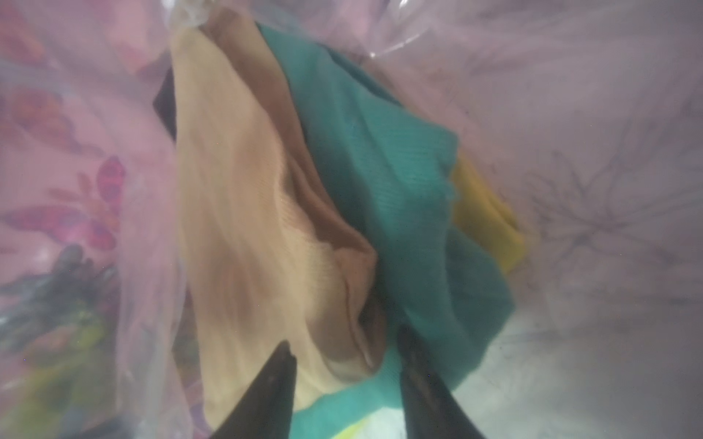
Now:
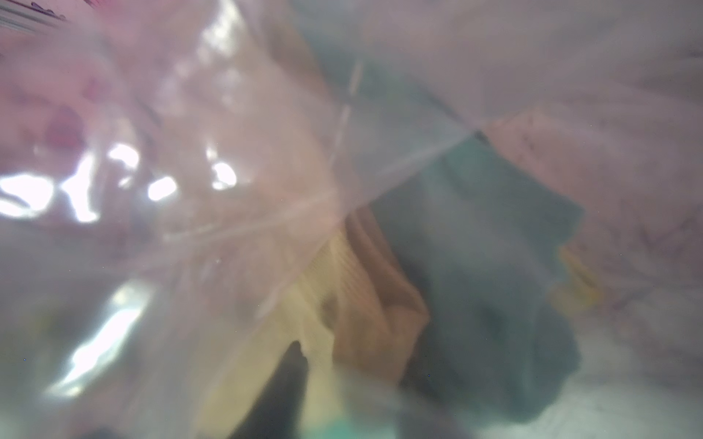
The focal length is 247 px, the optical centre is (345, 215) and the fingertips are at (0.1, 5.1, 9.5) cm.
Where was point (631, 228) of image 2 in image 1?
[564, 176]
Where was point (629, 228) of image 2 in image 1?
[562, 177]
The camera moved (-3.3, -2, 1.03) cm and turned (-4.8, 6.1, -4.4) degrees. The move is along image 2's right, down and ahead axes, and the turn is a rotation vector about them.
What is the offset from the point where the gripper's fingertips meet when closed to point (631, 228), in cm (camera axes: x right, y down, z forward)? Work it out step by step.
Same point in image 1: (564, 176)
Lens distortion: small
Without the rotation = (564, 176) rotated by (4.8, -6.1, 4.4) degrees = (526, 174)
Disparity in x = 526 - 631 = -105 px
Pixels from centre = 526 - 345 = 181 px
Depth = (focal length * move right - pixels from centre * move ahead) / disparity = (247 * (-3.3) - 181 * 1.03) / (-105) = (-815.1 - 186.43) / (-105) = -1001.53 / (-105) = 9.5 cm
Right of the camera = (x - centre x) * depth / focal length = (631 - 345) * 9.5 / 247 = 11.0 cm
Down from the camera = (y - centre y) * depth / focal length = (228 - 215) * 9.5 / 247 = 0.5 cm
Offset = (right, down, depth) - fingertips = (11.0, 0.5, 9.5) - (0.1, 5.1, 9.5) = (10.9, -4.6, 0.0) cm
If I closed now, would that point be between the fingertips? no
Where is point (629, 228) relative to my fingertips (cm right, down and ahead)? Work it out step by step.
Same point in image 1: (562, 177)
Lens distortion: small
Without the rotation = (562, 177) rotated by (4.8, -6.1, 4.4) degrees = (524, 174)
Disparity in x = 524 - 629 = -105 px
Pixels from centre = 524 - 345 = 179 px
Depth = (focal length * move right - pixels from centre * move ahead) / disparity = (247 * (-3.3) - 179 * 1.03) / (-105) = (-815.1 - 184.37) / (-105) = -999.47 / (-105) = 9.5 cm
Right of the camera = (x - centre x) * depth / focal length = (629 - 345) * 9.5 / 247 = 10.9 cm
Down from the camera = (y - centre y) * depth / focal length = (228 - 215) * 9.5 / 247 = 0.5 cm
Offset = (right, down, depth) - fingertips = (10.9, 0.5, 9.5) - (0.1, 5.1, 9.5) = (10.8, -4.6, 0.0) cm
If I closed now, would that point be between the fingertips? no
